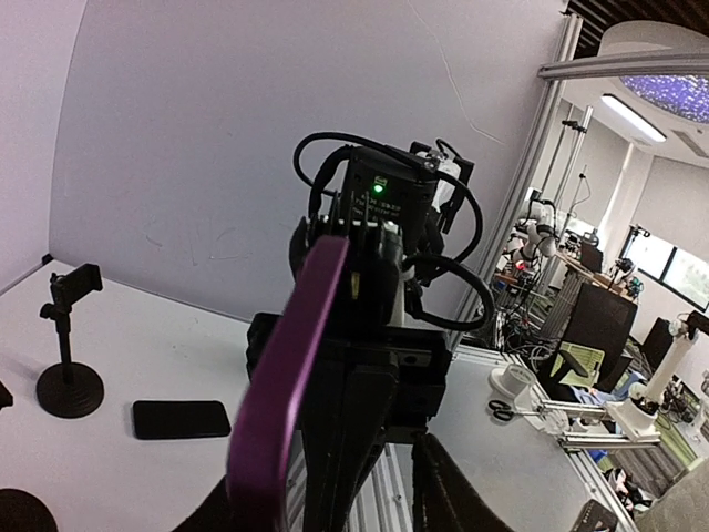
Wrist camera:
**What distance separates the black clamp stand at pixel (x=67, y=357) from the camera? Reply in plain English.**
Looks like 0.43 m.

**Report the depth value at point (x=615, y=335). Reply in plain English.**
1.73 m from the camera.

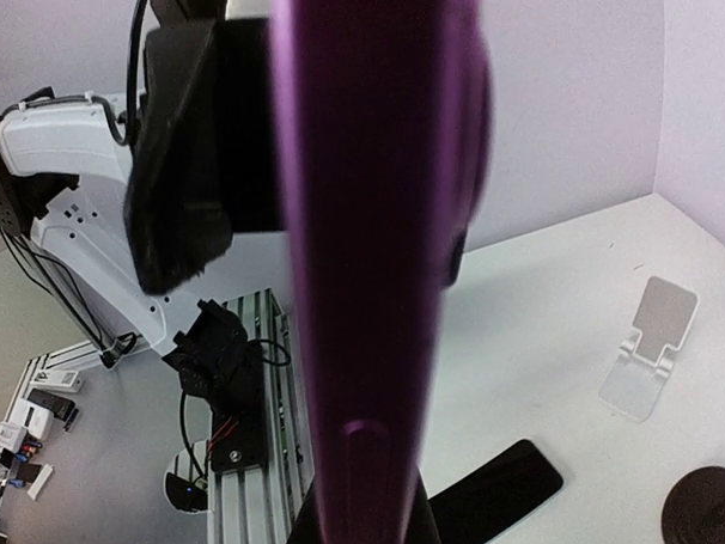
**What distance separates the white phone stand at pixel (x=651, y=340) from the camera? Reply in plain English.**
Looks like 0.36 m.

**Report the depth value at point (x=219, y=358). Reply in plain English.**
0.40 m from the camera.

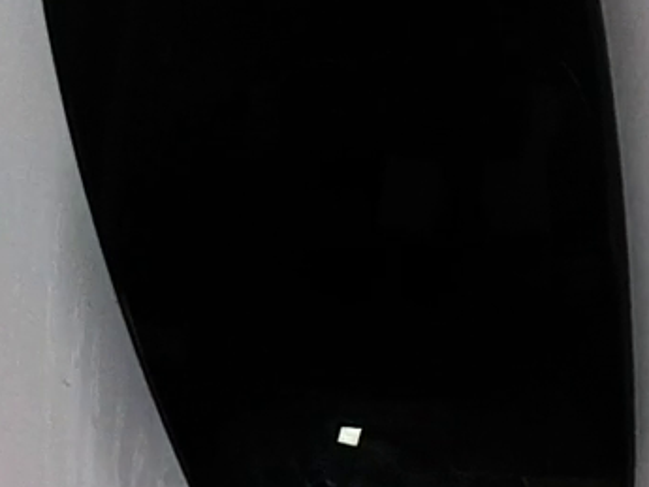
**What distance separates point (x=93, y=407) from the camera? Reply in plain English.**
Looks like 0.11 m.

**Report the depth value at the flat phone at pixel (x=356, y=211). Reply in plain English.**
0.08 m from the camera.

